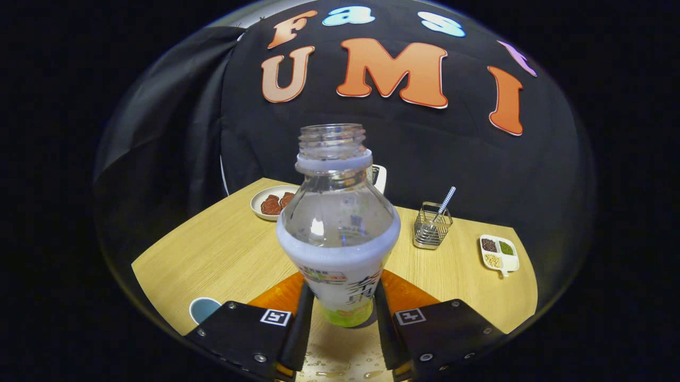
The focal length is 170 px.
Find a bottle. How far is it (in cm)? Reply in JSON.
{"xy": [338, 223], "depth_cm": 7.1}
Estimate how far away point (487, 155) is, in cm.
39.5
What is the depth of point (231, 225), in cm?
42.9
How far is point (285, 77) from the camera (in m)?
0.529
